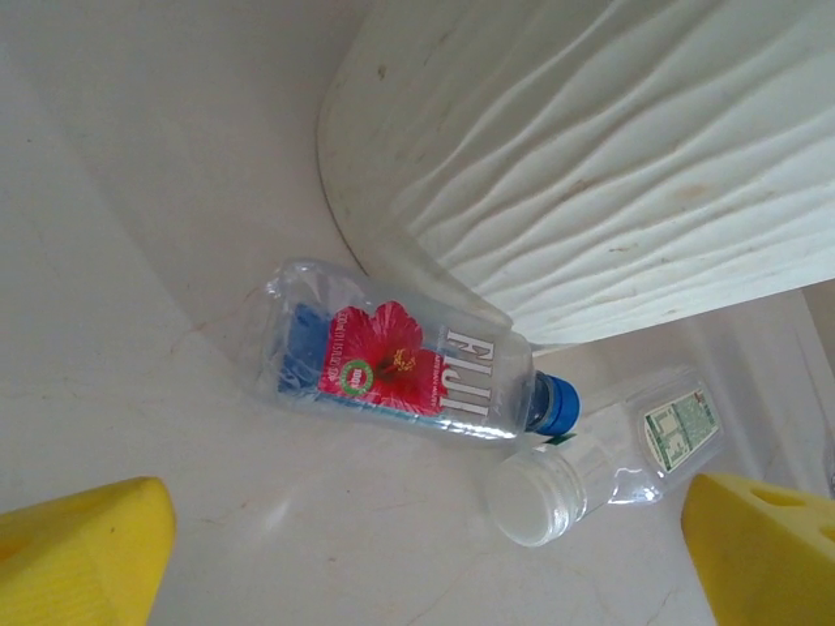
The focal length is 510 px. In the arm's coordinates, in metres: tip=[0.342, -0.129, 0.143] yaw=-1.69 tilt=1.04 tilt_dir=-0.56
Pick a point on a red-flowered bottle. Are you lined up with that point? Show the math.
Red-flowered bottle: pixel (392, 365)
Spot straight below the gripper: (223, 531)
Gap right in the image ≈ 0.038 m
Gap up in the image ≈ 0.057 m
Image right, in the arm's axes = (cos(yaw), sin(yaw)) = (cos(-1.69), sin(-1.69)) = (-0.119, -0.993)
Image up, in the arm's axes = (-sin(yaw), cos(yaw)) = (0.993, -0.119)
Move = gap right · image right + gap up · image up = 0.038 · (-0.119, -0.993) + 0.057 · (0.993, -0.119) = (0.052, -0.045) m
Target = tip + move = (0.342, -0.129) + (0.052, -0.045) = (0.394, -0.174) m
Distance to move = √(0.052² + (-0.045)²) = 0.069 m
Lined up (within 0.02 m)? 0.069 ≥ 0.02, so no
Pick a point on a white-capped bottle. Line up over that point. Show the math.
White-capped bottle: pixel (587, 470)
Spot straight below the gripper: (223, 531)
Gap right in the image ≈ 0.157 m
Gap up in the image ≈ 0.029 m
Image right, in the arm's axes = (cos(yaw), sin(yaw)) = (cos(-1.69), sin(-1.69)) = (-0.119, -0.993)
Image up, in the arm's axes = (-sin(yaw), cos(yaw)) = (0.993, -0.119)
Move = gap right · image right + gap up · image up = 0.157 · (-0.119, -0.993) + 0.029 · (0.993, -0.119) = (0.010, -0.159) m
Target = tip + move = (0.342, -0.129) + (0.010, -0.159) = (0.352, -0.288) m
Distance to move = √(0.010² + (-0.159)²) = 0.159 m
Lined up before moving (within 0.02 m)? 0.159 ≥ 0.02, so no
